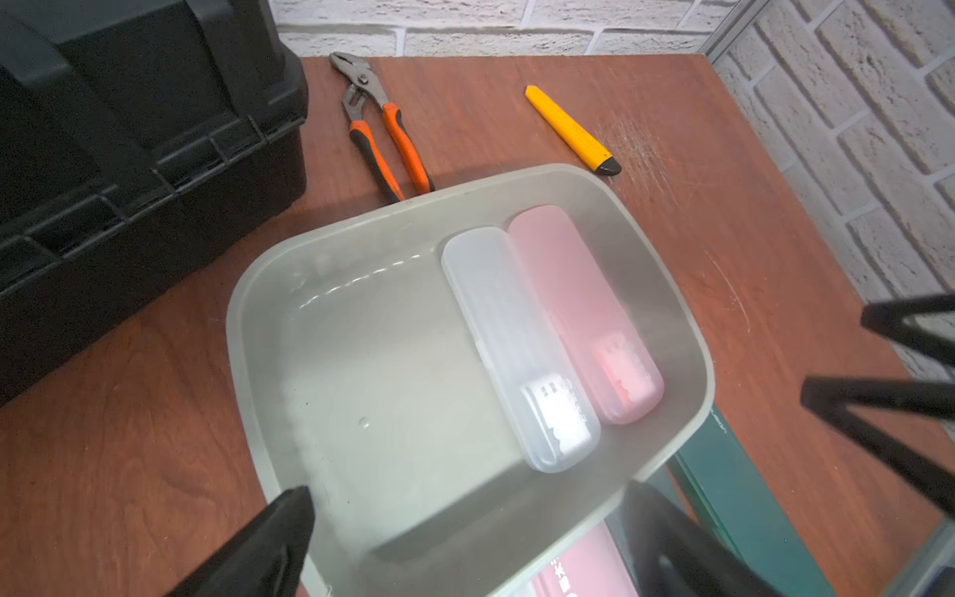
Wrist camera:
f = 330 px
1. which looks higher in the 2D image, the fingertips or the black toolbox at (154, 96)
The black toolbox at (154, 96) is higher in the 2D image.
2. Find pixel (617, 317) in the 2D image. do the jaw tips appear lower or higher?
The jaw tips are lower in the 2D image.
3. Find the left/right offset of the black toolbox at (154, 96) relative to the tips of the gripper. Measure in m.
The TCP must translate sideways to align with the black toolbox at (154, 96), by 0.152 m to the left.
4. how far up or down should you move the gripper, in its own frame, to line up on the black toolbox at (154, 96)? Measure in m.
The up/down move of the end effector in its own frame that lines it up with the black toolbox at (154, 96) is 0.101 m up.
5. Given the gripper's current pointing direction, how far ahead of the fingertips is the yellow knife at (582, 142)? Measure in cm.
Along where the gripper points, the separation between its tips and the yellow knife at (582, 142) is 40.1 cm.
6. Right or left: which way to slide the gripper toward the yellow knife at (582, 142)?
In this image, the yellow knife at (582, 142) sits on the gripper's right.
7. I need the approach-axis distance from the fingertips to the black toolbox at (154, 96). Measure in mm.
Along where the gripper points, the separation between its tips and the black toolbox at (154, 96) is 124 mm.
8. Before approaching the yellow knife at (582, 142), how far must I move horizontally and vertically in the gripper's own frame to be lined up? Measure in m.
The sideways and vertical offset from the gripper's axis to the yellow knife at (582, 142) is 0.141 m to the right and 0.071 m up.
